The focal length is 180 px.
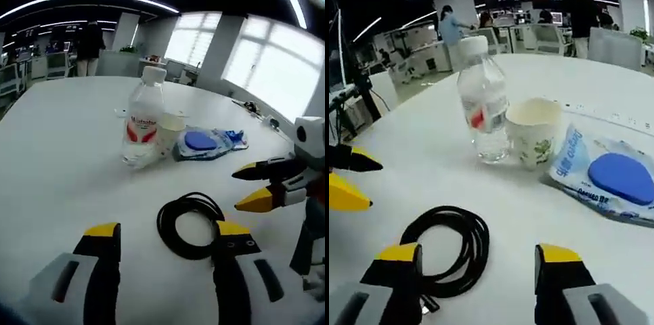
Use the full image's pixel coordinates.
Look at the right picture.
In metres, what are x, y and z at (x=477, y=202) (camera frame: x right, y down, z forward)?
(-0.017, 0.050, 0.227)

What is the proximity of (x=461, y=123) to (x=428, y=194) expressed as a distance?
0.19 metres

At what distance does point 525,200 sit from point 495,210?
3.8 cm

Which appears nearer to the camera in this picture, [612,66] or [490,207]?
[490,207]

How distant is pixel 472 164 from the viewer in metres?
0.28

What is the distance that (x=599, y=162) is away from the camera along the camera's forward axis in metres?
0.23

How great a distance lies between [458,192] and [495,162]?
0.07m

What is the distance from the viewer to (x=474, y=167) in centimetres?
27.4

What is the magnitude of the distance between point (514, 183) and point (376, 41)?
5.78 m

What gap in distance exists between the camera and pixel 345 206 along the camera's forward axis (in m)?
0.10

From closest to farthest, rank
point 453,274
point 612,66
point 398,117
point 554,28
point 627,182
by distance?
point 453,274, point 627,182, point 398,117, point 612,66, point 554,28

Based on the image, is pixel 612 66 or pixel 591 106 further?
pixel 612 66

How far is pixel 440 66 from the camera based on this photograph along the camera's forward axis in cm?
381.9

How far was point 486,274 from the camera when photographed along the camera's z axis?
0.16 m

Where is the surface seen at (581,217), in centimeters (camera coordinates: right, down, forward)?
(10.5, 6.2, 18.8)

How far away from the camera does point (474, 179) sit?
0.26m

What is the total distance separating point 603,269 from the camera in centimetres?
13.7
